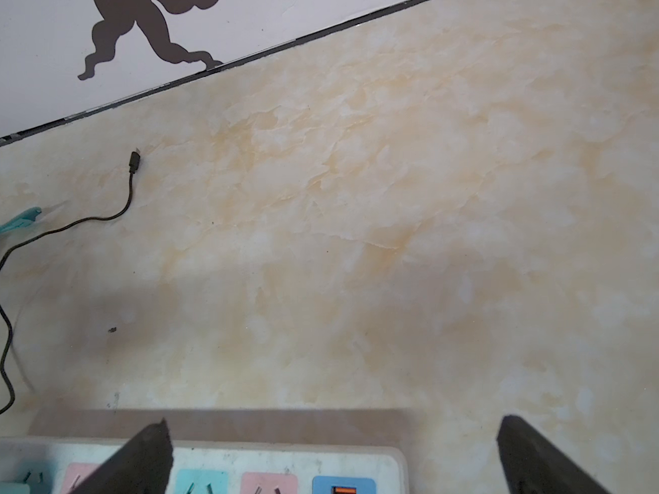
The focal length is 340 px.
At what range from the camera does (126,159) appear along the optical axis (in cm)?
39.6

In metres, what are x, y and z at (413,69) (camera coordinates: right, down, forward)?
(0.083, -0.164, 0.330)

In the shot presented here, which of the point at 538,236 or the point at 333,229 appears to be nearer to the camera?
the point at 538,236

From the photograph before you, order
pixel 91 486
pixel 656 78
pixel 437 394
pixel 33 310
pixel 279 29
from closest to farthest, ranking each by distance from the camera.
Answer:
pixel 91 486 → pixel 437 394 → pixel 656 78 → pixel 33 310 → pixel 279 29

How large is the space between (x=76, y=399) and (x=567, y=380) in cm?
35.5

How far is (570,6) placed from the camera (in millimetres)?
307

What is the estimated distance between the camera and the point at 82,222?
0.370 meters

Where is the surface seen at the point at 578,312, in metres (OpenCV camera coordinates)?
(0.152, 0.037, 0.205)

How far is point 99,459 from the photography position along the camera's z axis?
0.218 m

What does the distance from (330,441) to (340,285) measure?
97 millimetres

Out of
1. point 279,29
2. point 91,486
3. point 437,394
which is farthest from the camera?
point 279,29

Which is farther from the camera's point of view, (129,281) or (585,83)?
(129,281)

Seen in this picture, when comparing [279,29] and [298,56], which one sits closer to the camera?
[298,56]

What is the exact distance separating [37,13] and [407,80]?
442mm

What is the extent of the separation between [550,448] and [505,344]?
146 millimetres

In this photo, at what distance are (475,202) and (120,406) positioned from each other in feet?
1.015

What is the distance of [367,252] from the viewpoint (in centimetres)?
26.1

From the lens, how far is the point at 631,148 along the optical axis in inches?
9.36

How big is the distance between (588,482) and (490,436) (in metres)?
0.143

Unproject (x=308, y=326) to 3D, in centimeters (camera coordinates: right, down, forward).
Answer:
(-1.6, 5.5, 24.9)

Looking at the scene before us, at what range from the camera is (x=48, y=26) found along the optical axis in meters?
0.414

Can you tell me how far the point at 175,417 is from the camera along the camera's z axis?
0.248 m

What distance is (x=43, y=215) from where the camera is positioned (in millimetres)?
394
